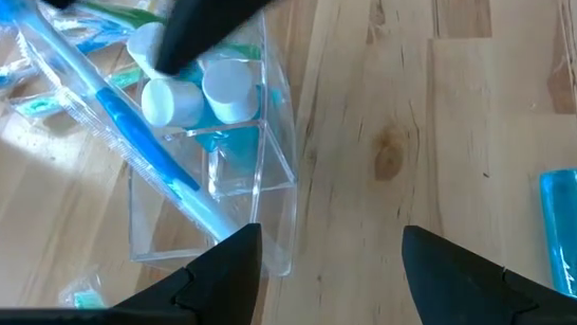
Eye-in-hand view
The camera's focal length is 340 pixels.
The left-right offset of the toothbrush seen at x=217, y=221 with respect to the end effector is 6 cm to the left.
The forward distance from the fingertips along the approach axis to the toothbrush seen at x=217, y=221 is 7 cm.
